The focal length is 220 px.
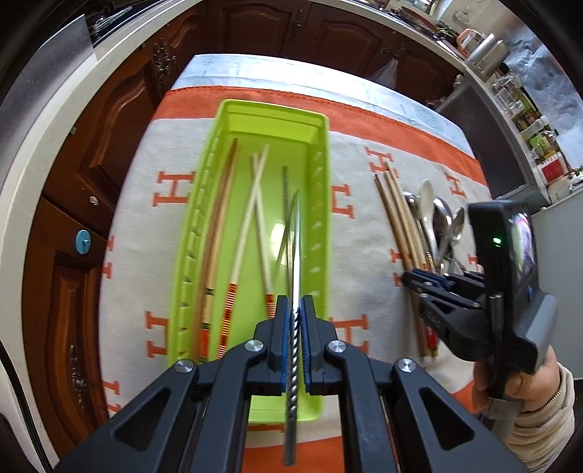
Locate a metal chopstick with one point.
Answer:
(295,237)

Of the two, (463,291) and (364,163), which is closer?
(463,291)

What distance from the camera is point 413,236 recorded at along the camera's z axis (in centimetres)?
25.9

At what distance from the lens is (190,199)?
166mm

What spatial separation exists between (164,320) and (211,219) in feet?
0.354

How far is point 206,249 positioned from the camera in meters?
0.196

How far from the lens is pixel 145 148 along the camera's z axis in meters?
0.215

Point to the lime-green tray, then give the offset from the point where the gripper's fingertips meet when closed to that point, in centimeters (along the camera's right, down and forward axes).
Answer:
(273, 108), offset (-1.9, -18.9, 8.5)

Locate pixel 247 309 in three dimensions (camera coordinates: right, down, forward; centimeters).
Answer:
(-3.8, 5.7, 19.6)

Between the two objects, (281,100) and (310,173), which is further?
(281,100)

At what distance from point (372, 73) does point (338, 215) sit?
916 mm

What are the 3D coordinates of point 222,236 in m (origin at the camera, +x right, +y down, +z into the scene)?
(-0.064, -0.010, 0.209)

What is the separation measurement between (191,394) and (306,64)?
0.496 m

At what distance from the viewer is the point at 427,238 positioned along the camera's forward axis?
262mm

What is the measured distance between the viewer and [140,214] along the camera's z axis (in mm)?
196

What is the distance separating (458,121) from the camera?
0.678 meters

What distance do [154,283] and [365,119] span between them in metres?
0.367

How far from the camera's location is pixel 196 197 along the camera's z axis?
175 millimetres
